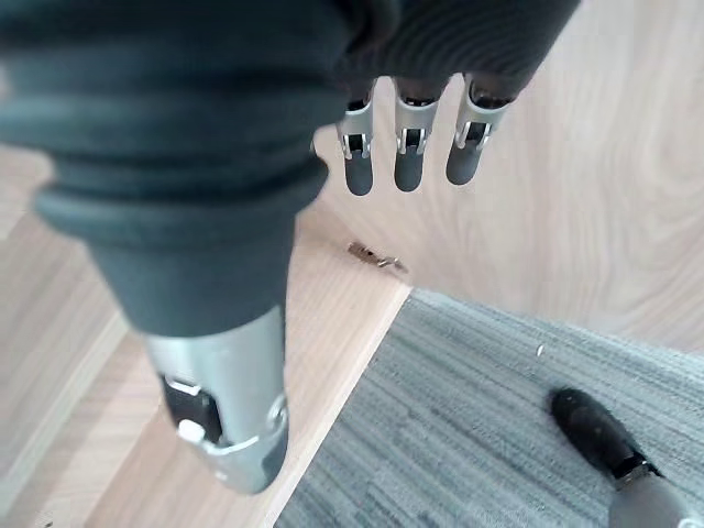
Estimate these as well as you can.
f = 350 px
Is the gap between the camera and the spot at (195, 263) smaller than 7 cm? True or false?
true
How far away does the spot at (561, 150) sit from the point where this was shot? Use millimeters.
Estimated at 200 mm.
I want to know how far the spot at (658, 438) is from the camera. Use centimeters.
Close to 47.2 cm.
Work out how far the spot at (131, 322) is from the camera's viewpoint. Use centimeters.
I'd say 6.2 cm.
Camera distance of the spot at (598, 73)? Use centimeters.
The camera is 14.9 cm from the spot at (598, 73).
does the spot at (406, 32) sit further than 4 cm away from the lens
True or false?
true
